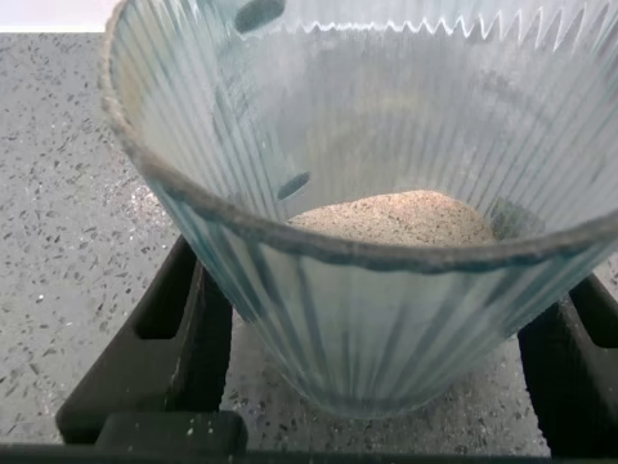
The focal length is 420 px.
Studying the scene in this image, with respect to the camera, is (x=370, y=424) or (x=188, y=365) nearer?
(x=188, y=365)

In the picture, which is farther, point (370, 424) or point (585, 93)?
point (370, 424)

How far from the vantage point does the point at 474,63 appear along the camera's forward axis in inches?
4.36

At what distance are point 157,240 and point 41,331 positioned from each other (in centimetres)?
5.5

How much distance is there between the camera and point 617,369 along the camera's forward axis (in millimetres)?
69

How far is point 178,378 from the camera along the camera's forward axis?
7.2 cm

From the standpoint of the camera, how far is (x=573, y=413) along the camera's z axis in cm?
7.5

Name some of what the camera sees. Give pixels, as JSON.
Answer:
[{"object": "pale-blue ribbed cup", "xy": [404, 321]}]

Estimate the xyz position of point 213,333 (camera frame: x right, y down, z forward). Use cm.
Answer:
(-2.0, 2.1, 9.0)

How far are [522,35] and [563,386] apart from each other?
0.264 feet

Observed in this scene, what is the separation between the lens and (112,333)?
162mm

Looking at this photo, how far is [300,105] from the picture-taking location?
12.7 centimetres

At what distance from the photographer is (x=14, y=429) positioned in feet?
0.477

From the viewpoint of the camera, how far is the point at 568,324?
0.077m

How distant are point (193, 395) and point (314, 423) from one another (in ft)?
0.233

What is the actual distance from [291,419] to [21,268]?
0.134 metres

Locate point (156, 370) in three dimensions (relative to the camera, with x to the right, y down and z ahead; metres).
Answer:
(-0.026, 0.024, 0.072)

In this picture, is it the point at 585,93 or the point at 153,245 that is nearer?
the point at 585,93
